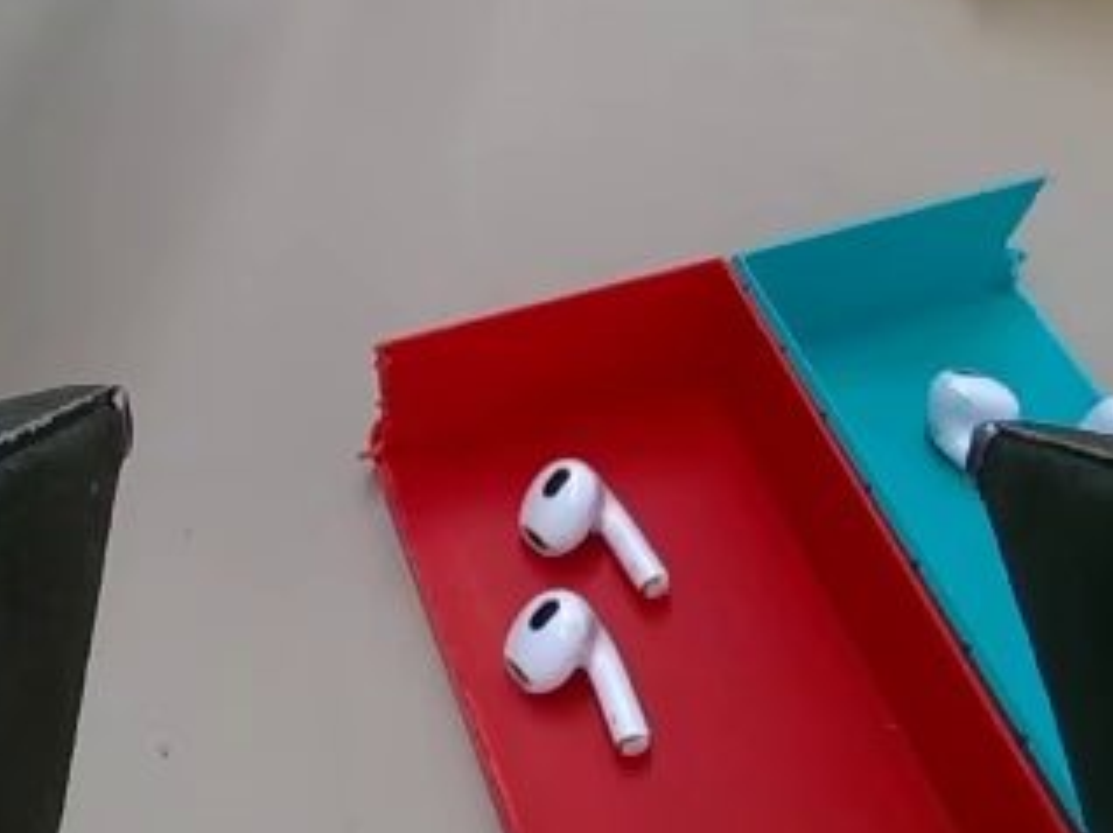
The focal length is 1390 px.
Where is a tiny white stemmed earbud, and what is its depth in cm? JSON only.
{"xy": [960, 397], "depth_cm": 27.1}
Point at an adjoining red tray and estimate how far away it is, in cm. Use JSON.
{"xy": [838, 817], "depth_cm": 22.9}
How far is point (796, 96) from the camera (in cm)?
34.6
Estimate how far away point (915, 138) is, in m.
0.335
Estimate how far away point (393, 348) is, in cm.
25.4
